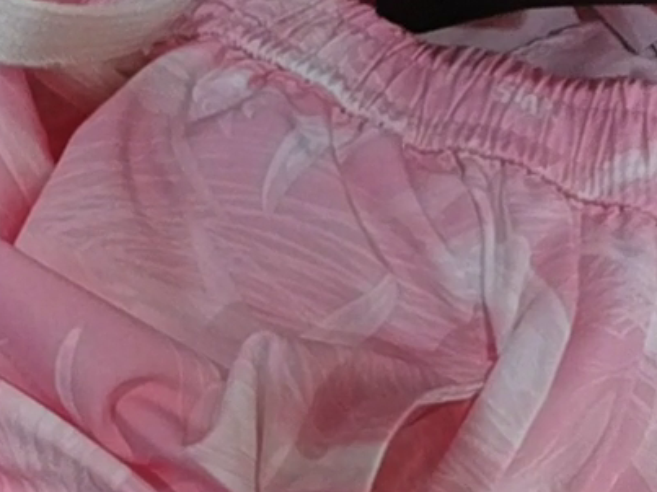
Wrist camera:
Query: Estimate the camera's range to the spot at pixel x=458, y=359. [millimetres] Use a full sentence.
Result: Relative to the camera, the spot at pixel x=458, y=359 sits at a depth of 97 mm.
Query: Hey, which is nearer the camera, the spot at pixel x=401, y=57 or the spot at pixel x=339, y=204? Use a full sentence.
Result: Checking the spot at pixel x=401, y=57 against the spot at pixel x=339, y=204, the one with less depth is the spot at pixel x=339, y=204.
Query: the depth at the spot at pixel x=294, y=258? [millimetres] Use a full sentence.
Result: Relative to the camera, the spot at pixel x=294, y=258 sits at a depth of 103 mm.
Query: Say the depth of the spot at pixel x=302, y=140. [millimetres] Use a full sentence.
Result: The distance from the camera to the spot at pixel x=302, y=140 is 113 mm.
Query: What's the range from the camera to the spot at pixel x=480, y=189? [millimetres] Use a full sentence.
Result: Seen from the camera, the spot at pixel x=480, y=189 lies at a depth of 117 mm.
Query: Range to the spot at pixel x=114, y=64? [millimetres] Use a full sentence.
Result: From where the picture was taken, the spot at pixel x=114, y=64 is about 109 mm away.
Query: Can you estimate how far the spot at pixel x=339, y=204 is from the spot at pixel x=480, y=189? [millimetres] Use a full sentence.
Result: Measured point to point, the spot at pixel x=480, y=189 and the spot at pixel x=339, y=204 are 32 mm apart.
